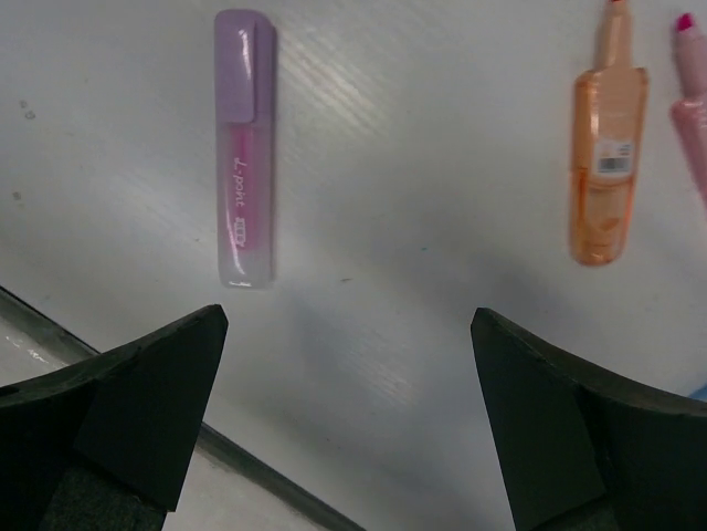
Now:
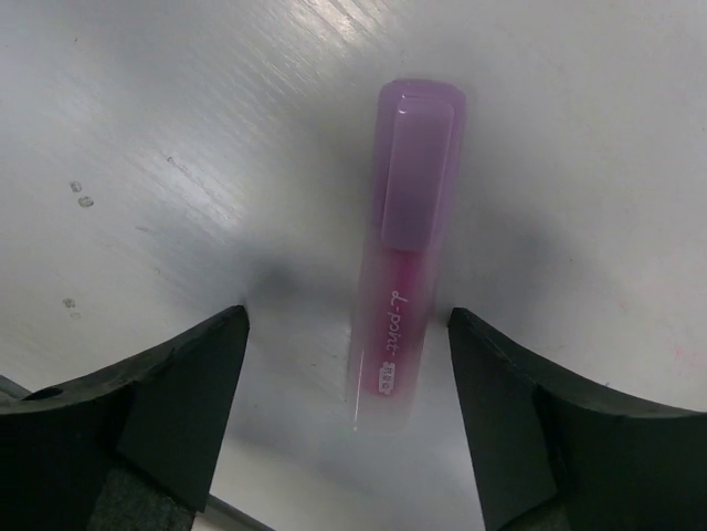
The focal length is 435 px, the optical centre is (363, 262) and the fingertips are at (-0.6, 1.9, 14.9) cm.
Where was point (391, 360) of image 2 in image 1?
[241, 215]
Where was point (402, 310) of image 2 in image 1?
[243, 172]
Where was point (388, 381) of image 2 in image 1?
[241, 234]
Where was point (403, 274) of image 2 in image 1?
[240, 144]
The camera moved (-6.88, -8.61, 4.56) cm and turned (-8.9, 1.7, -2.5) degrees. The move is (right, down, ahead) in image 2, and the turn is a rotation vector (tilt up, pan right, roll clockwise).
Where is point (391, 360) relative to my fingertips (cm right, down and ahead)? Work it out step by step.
Match in image 1: (241, 215)
Lens distortion: small
Corrected for the turn = (241, 215) rotated by (8.9, -1.7, 2.5) degrees = (227, 138)
Shift in y = 138 - 360 = -222 px
Pixels from centre = 138 - 262 = -124 px
Depth = (focal length * move down - pixels from centre * move ahead) / shift = (435 * (-8.61) - (-124) * 4.56) / (-222) = (-3745.35 - (-565.44)) / (-222) = -3179.91 / (-222) = 14.3 cm
Right of the camera = (x - centre x) * depth / focal length = (391 - 363) * 14.3 / 435 = 0.9 cm
Down from the camera = (y - centre y) * depth / focal length = (360 - 262) * 14.3 / 435 = 3.2 cm
Offset = (right, down, depth) - fingertips = (0.9, 3.2, 14.3) - (-0.6, 1.9, 14.9) = (1.5, 1.3, -0.6) cm
If I closed now, would that point be between the fingertips? yes
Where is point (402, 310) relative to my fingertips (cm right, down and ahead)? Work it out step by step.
Match in image 1: (243, 172)
Lens distortion: small
Corrected for the turn = (243, 172) rotated by (8.9, -1.7, 2.5) degrees = (229, 92)
Shift in y = 92 - 310 = -218 px
Pixels from centre = 92 - 262 = -170 px
Depth = (focal length * move down - pixels from centre * move ahead) / shift = (435 * (-8.61) - (-170) * 4.56) / (-218) = (-3745.35 - (-775.2)) / (-218) = -2970.15 / (-218) = 13.6 cm
Right of the camera = (x - centre x) * depth / focal length = (402 - 363) * 13.6 / 435 = 1.2 cm
Down from the camera = (y - centre y) * depth / focal length = (310 - 262) * 13.6 / 435 = 1.5 cm
Offset = (right, down, depth) - fingertips = (1.2, 1.5, 13.6) - (-0.6, 1.9, 14.9) = (1.8, -0.4, -1.3) cm
If I closed now, would that point be between the fingertips? maybe
